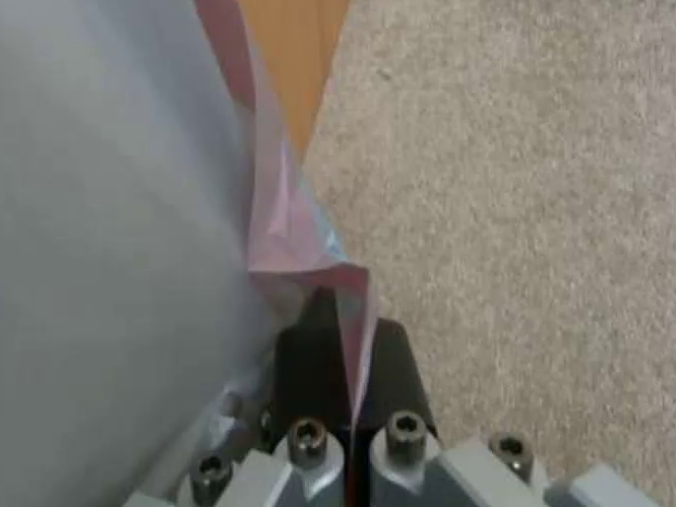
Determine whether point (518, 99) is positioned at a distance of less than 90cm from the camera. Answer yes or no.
yes

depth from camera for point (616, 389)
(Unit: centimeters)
around 30.2cm

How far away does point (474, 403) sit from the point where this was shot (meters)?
around 0.304m

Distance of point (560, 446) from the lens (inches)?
around 11.3in

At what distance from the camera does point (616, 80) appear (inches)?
around 16.8in

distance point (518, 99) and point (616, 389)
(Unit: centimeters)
around 20.2cm

